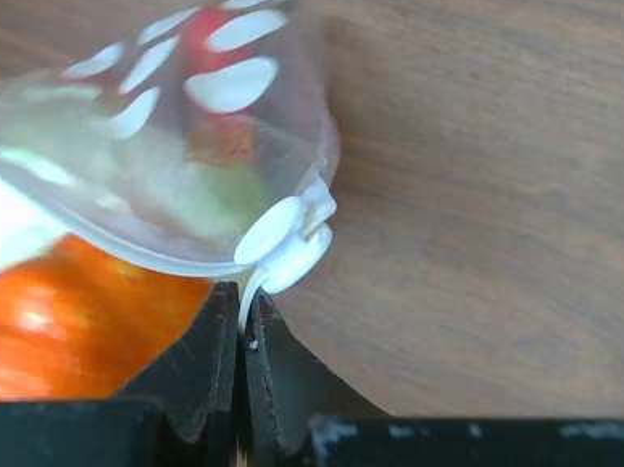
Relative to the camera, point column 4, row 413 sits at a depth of 3.3 centimeters.
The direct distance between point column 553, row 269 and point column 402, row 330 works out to 8.9 centimeters.
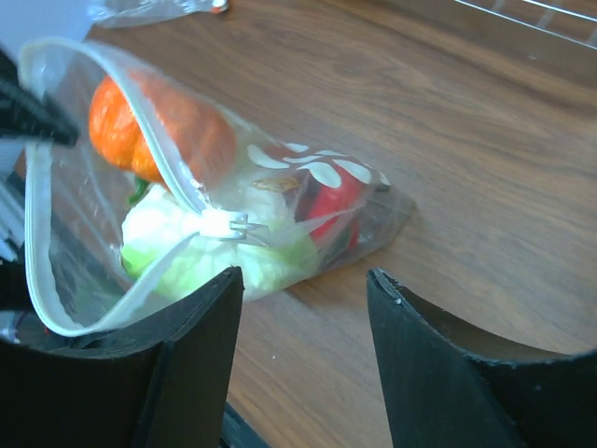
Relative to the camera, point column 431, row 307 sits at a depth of 9.9 centimeters.
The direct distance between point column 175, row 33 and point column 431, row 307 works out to 56.5 centimeters.
